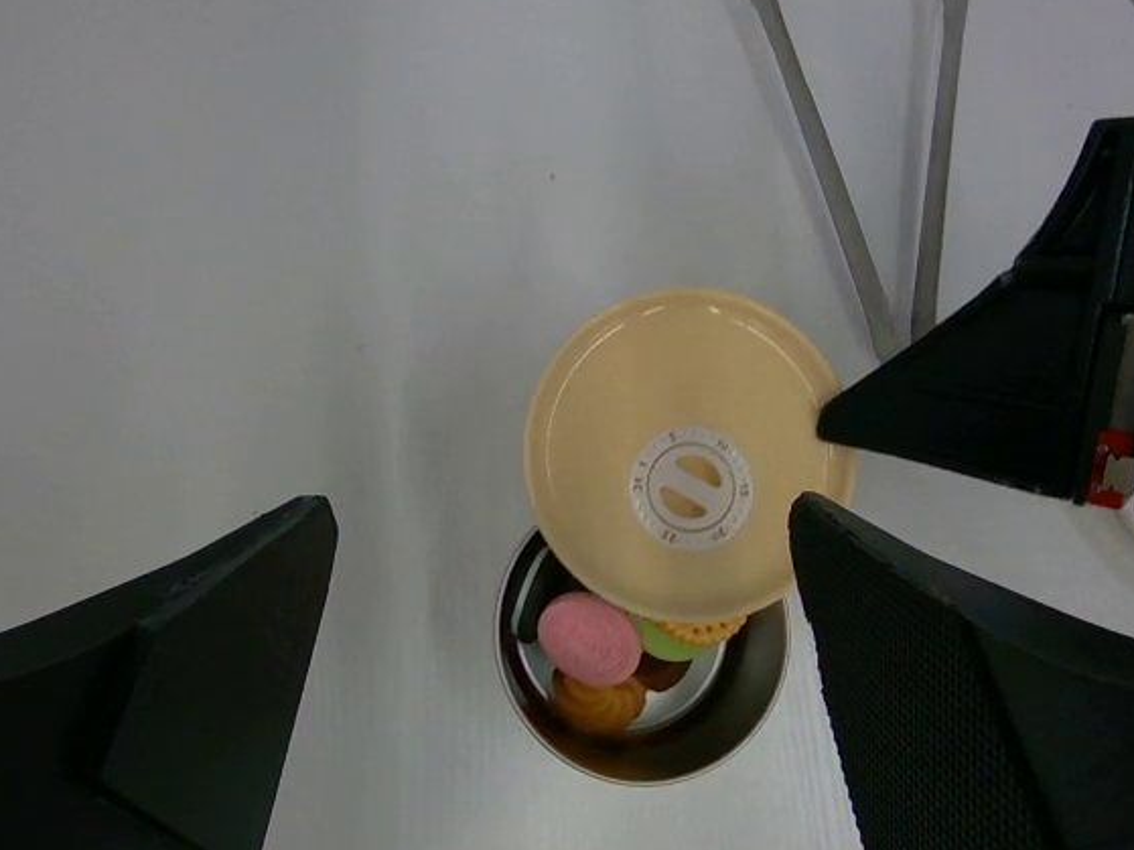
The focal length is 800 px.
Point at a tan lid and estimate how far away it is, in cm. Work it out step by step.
Position in the image: (672, 443)
Opposite edges: (594, 592), (776, 315)
Apparent span = √((776 − 594)² + (592 − 315)²) = 331 px
Actual span ≈ 11.5 cm
Depth = focal length × actual span ÷ apparent span = 800 × 11.5 ÷ 331 = 27.8 cm
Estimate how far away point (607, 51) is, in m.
0.436
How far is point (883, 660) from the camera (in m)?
0.106
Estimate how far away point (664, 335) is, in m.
0.275
